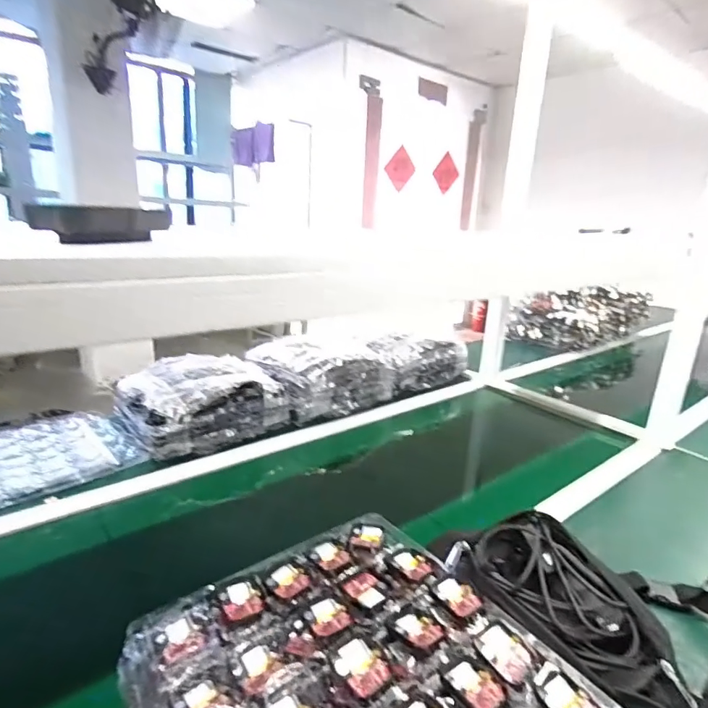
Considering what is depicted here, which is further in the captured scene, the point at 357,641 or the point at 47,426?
the point at 47,426

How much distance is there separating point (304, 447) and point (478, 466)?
24.56 inches

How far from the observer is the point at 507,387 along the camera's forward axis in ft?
4.249

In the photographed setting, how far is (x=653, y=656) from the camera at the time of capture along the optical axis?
1.504ft

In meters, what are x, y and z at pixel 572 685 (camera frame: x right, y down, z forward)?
(0.159, 0.241, 0.344)

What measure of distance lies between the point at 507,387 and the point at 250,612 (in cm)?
103.8

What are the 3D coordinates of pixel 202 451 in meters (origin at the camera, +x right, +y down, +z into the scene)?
(-0.287, 0.184, 0.894)

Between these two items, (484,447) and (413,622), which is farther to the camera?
(484,447)

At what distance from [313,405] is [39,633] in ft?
2.059

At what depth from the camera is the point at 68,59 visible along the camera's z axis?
2200mm

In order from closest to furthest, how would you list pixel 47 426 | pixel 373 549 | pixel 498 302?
pixel 373 549
pixel 47 426
pixel 498 302

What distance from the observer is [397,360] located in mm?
1186

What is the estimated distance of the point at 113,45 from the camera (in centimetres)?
224.4

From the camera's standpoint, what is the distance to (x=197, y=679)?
1.155ft

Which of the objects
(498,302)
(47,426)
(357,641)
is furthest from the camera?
(498,302)

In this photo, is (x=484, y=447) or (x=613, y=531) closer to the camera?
(x=613, y=531)

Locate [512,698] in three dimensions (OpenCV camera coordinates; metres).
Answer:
(0.114, 0.248, 0.340)

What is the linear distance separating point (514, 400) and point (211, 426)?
0.776m

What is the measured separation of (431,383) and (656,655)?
818mm

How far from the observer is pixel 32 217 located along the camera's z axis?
319 mm

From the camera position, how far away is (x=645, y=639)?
468 millimetres

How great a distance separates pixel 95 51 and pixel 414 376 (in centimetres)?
221.7

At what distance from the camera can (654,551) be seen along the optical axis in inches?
36.63
